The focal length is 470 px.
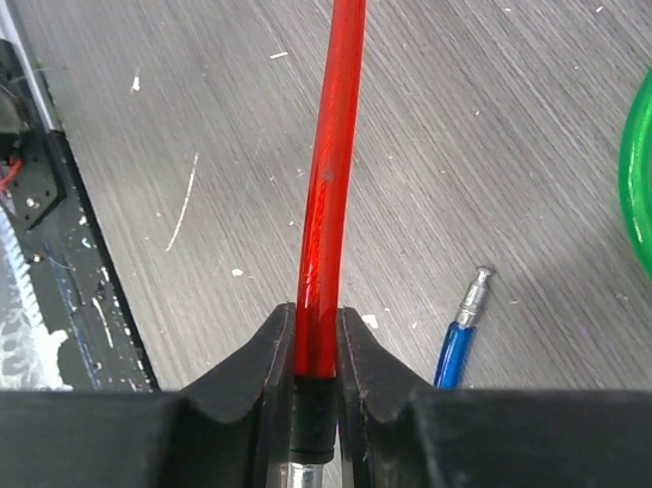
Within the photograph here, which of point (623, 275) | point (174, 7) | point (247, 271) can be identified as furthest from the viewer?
point (174, 7)

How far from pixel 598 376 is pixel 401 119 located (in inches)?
6.71

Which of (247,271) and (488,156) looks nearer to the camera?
(488,156)

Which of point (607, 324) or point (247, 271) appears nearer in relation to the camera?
point (607, 324)

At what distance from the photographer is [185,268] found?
1.174ft

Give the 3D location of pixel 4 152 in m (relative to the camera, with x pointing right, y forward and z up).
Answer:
(-0.312, 0.450, 0.088)

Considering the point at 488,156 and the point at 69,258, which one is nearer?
the point at 488,156

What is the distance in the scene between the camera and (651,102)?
0.209 m

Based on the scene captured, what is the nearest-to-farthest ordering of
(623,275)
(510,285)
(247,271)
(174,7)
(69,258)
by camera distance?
(623,275) → (510,285) → (247,271) → (174,7) → (69,258)

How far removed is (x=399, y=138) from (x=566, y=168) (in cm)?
9.1

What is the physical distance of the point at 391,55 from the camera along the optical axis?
0.280 meters

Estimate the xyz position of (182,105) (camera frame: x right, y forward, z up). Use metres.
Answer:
(-0.111, 0.364, 0.107)

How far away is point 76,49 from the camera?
1.422 ft

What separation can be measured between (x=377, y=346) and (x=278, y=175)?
0.745ft

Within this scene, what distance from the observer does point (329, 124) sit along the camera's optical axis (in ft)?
0.456

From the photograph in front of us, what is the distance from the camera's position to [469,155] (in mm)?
256

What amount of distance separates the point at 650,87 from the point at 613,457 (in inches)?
9.21

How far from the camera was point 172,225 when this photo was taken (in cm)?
36.6

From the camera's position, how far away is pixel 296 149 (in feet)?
1.019

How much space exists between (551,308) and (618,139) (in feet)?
0.283

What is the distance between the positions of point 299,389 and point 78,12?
1.491 feet

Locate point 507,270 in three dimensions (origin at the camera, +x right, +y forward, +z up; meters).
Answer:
(0.094, 0.244, -0.014)

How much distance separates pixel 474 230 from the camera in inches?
9.95
